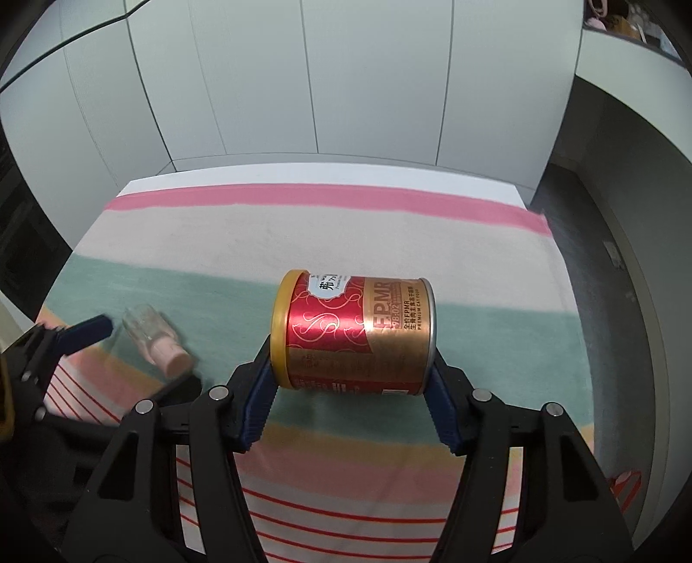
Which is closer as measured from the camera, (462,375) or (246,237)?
(462,375)

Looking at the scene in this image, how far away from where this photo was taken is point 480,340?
0.143 metres

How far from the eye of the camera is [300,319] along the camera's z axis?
100 millimetres

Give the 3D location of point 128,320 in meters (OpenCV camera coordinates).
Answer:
(-0.152, 0.033, 0.136)

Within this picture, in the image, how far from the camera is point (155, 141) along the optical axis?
1.006 meters

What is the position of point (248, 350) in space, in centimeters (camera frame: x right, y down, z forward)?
(-5.9, 4.6, 14.7)

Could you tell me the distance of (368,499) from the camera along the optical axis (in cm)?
9.5

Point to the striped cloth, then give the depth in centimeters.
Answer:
(303, 243), 19.6 centimeters

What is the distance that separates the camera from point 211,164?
115.7 cm

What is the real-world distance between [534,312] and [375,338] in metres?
0.131

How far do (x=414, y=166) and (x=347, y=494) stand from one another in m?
1.035

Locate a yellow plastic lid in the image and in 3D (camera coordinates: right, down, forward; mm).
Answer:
(280,332), at (-25, 22, 98)

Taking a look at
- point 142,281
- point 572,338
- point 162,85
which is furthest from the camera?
point 162,85

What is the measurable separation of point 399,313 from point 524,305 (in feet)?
0.381

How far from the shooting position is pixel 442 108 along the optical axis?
2.405ft

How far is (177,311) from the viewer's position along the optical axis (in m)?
0.164

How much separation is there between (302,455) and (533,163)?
1103mm

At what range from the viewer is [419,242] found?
19.1 centimetres

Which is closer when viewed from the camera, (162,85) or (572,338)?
(572,338)
